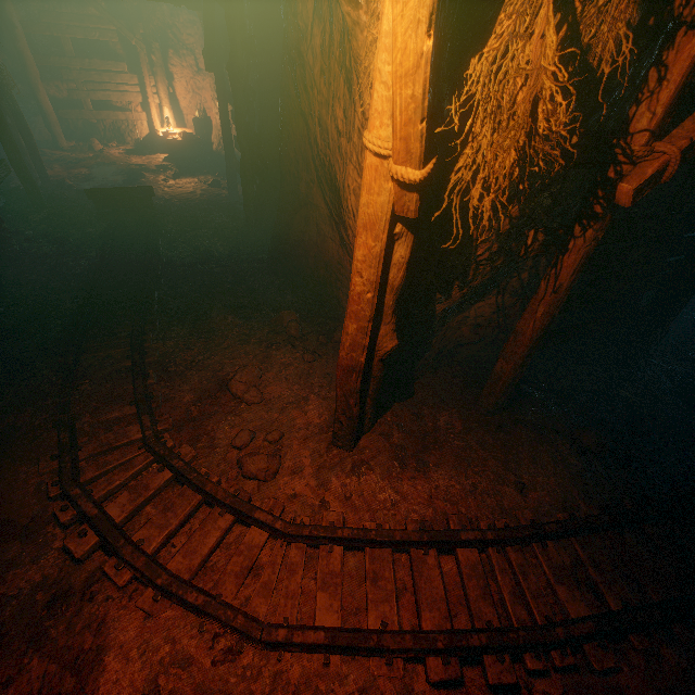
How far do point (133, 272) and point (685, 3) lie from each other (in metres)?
6.92

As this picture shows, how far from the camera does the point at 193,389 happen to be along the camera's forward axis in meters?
4.26

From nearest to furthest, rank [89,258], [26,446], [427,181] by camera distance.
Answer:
[427,181] → [26,446] → [89,258]

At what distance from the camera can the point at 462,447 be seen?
3996 mm

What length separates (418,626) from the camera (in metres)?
2.73

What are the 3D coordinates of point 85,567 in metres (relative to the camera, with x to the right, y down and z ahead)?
(-2.17, 1.82, 2.88)

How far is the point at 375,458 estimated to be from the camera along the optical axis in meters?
3.73

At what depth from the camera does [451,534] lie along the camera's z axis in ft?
10.2

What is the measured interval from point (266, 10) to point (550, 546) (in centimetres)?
791

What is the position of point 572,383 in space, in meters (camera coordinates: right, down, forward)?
(3.21, 0.52, 4.96)

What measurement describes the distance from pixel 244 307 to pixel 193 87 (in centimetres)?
1130

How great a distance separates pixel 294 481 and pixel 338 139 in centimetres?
361

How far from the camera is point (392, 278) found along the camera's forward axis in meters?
2.56

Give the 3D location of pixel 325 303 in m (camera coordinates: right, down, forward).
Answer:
(-0.37, -0.73, 5.74)

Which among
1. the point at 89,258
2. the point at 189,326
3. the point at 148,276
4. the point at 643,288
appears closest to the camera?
the point at 643,288

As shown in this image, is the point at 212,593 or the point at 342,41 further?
the point at 342,41

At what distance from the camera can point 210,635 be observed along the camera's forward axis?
2.49 meters

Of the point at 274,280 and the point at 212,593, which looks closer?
the point at 212,593

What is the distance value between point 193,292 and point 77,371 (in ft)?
7.14

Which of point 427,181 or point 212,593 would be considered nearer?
point 427,181

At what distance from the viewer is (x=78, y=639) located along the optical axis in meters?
2.49

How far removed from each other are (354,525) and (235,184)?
8.68 meters

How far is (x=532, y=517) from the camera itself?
3.37 m
